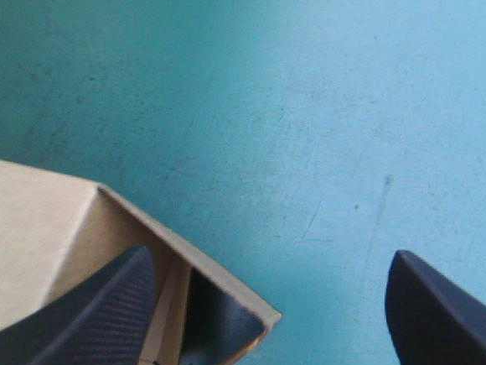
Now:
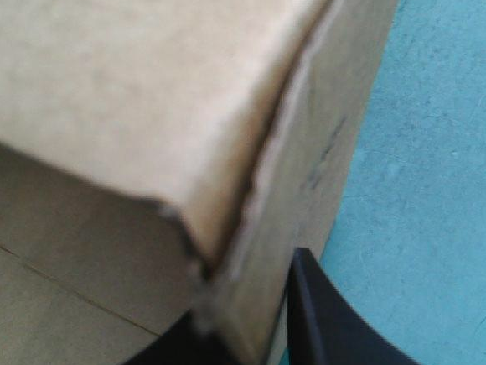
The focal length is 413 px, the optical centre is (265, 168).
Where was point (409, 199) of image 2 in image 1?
[212, 232]
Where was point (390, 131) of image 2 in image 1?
[197, 186]
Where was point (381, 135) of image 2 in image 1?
[192, 190]
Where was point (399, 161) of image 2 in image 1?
[204, 207]
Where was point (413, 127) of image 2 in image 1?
[212, 180]
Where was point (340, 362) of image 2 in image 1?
on the gripper
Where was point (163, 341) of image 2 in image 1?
on the gripper
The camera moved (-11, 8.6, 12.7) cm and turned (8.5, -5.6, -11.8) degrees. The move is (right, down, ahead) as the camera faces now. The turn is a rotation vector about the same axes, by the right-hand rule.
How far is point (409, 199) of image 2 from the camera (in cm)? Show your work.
Match in image 1: (212, 232)
Lens distortion: small
With the camera's turn undone = (212, 232) rotated by (-8.5, 5.6, 11.8) degrees = (233, 287)
Disparity in x = 233 - 409 = -176 px
Pixels from centre = 233 - 265 = -32 px
Depth = (focal length · move right - pixels from centre · move ahead) / disparity = (413 · (-11) - (-32) · 12.7) / (-176) = (-4543 - (-406.4)) / (-176) = -4136.6 / (-176) = 23.5 cm
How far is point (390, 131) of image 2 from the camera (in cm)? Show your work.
Match in image 1: (197, 186)
Lens distortion: small
With the camera's turn undone = (197, 186) rotated by (-8.5, 5.6, 11.8) degrees = (228, 237)
Disparity in x = 228 - 390 = -162 px
Pixels from centre = 228 - 265 = -37 px
Depth = (focal length · move right - pixels from centre · move ahead) / disparity = (413 · (-11) - (-37) · 12.7) / (-162) = (-4543 - (-469.9)) / (-162) = -4073.1 / (-162) = 25.1 cm
